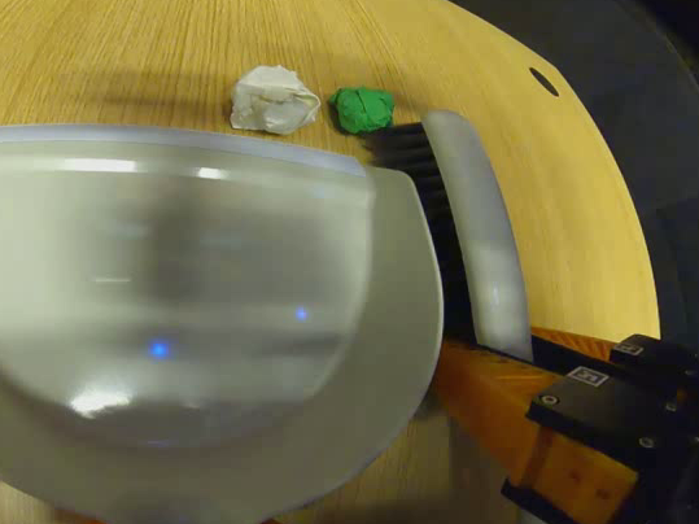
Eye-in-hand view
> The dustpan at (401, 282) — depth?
Looks like 187 millimeters.
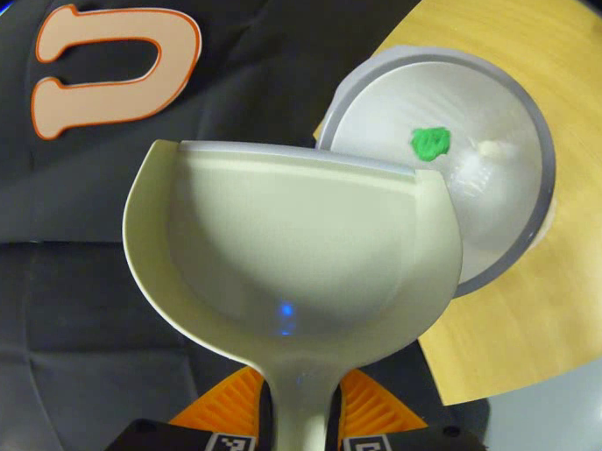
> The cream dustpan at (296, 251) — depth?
Looks like 165 millimeters.
